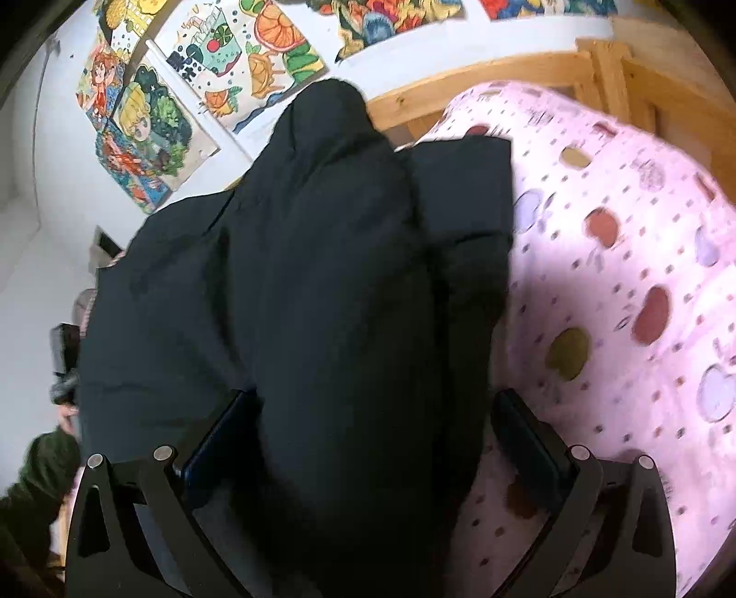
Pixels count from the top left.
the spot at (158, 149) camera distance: 50.0 centimetres
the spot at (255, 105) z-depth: 41.3 centimetres
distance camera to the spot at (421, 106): 33.0 centimetres
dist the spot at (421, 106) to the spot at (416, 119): 2.4 centimetres
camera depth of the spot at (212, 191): 61.3 centimetres
